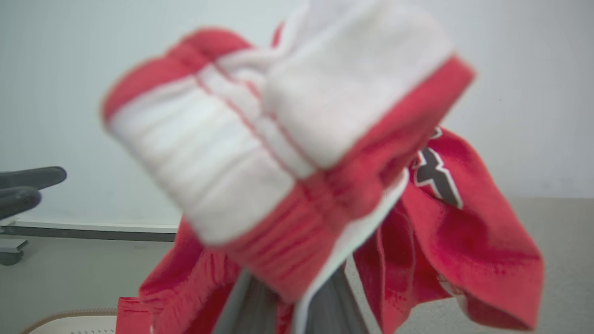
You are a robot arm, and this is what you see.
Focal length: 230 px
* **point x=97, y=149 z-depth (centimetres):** 65.1
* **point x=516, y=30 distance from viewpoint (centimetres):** 53.9
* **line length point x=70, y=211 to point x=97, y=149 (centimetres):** 27.7
